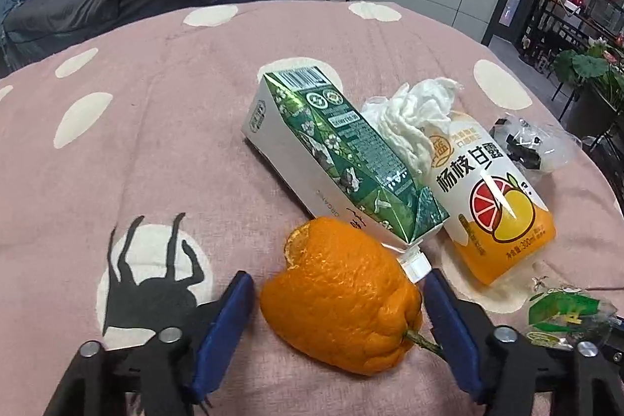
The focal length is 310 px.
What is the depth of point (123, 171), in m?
0.158
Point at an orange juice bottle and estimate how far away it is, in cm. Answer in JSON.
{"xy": [488, 201], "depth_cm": 15.3}
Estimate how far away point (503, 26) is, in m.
3.336
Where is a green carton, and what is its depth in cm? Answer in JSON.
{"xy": [339, 156], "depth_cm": 14.4}
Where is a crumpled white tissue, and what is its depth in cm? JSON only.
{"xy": [414, 116], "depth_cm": 17.2}
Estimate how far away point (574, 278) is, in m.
0.156
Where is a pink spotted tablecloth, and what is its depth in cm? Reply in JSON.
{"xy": [91, 171], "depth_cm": 15.6}
